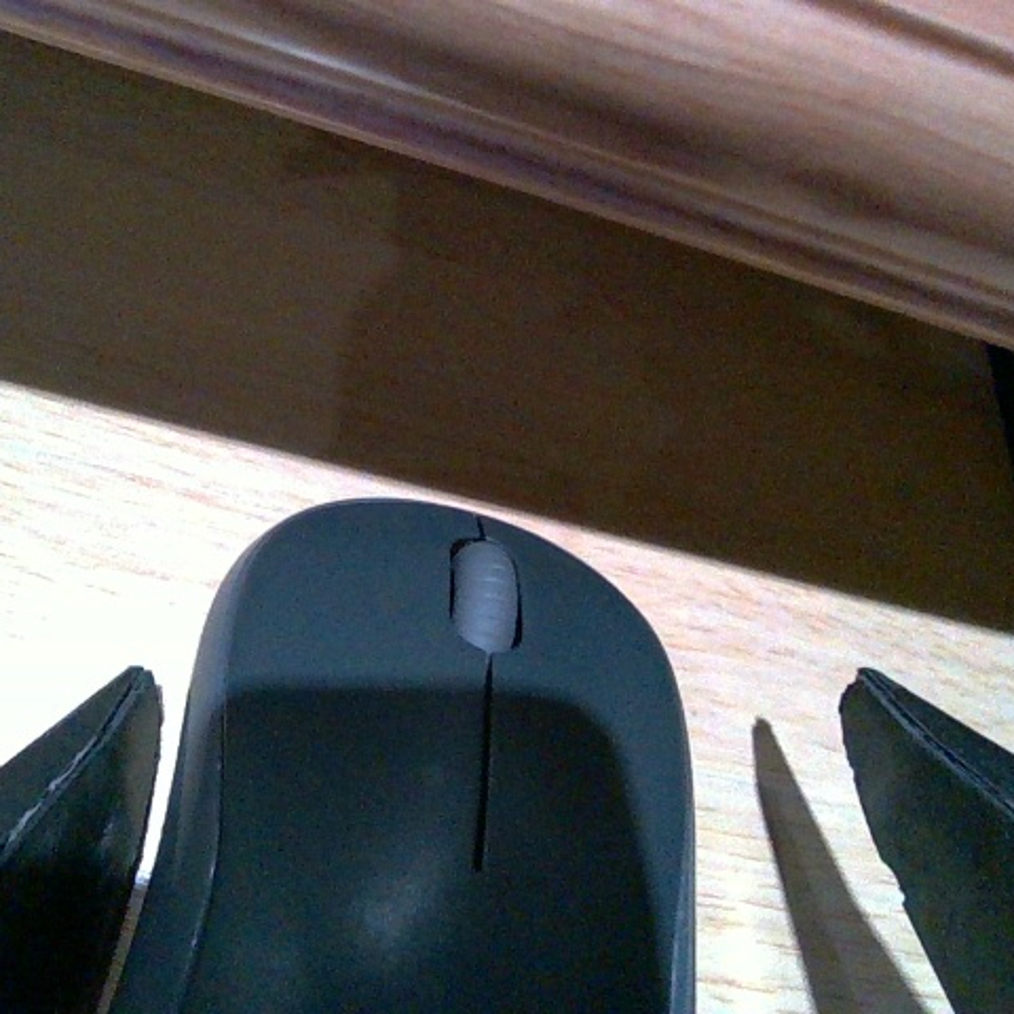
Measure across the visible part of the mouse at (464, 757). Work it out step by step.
Real size: about 5.6 cm
Opposite edges: (178, 757), (687, 757)
Size in the image = 687 - 178 = 509 px
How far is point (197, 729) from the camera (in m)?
0.09
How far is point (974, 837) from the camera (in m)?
0.08
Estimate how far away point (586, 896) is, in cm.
8.2
